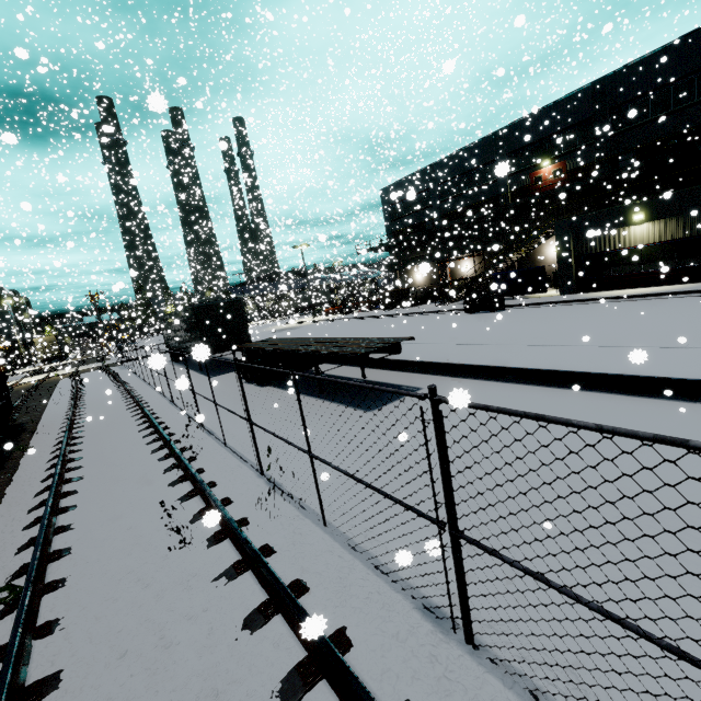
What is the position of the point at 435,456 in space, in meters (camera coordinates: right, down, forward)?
(1.57, 1.96, 6.49)

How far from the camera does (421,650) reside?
8.93ft

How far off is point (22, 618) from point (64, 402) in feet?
55.8

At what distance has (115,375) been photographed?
73.2 feet

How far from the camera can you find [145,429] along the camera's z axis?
990 centimetres

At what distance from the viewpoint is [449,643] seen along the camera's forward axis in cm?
276

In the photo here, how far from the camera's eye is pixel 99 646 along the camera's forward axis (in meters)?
3.27

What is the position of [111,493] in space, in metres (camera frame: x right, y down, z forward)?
(-4.34, 2.59, 6.35)

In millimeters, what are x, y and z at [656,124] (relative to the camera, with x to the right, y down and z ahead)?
(21317, -15750, 24406)

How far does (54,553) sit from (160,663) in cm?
291

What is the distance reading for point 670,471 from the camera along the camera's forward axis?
4.92m

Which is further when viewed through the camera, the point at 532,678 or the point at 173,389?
the point at 173,389

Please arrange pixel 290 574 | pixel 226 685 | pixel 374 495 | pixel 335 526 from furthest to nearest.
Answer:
pixel 374 495 → pixel 335 526 → pixel 290 574 → pixel 226 685

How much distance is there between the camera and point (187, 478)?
20.8 feet

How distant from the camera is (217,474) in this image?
6.30m

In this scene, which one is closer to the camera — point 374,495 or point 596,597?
point 596,597

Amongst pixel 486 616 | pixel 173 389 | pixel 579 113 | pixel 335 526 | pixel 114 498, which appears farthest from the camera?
pixel 579 113

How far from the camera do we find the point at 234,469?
6.45m

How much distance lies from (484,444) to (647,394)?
3993mm

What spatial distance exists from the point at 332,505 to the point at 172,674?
245 centimetres

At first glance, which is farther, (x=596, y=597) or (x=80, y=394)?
(x=80, y=394)

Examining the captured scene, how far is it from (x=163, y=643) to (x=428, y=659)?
93.4 inches

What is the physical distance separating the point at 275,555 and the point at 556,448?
16.1 feet
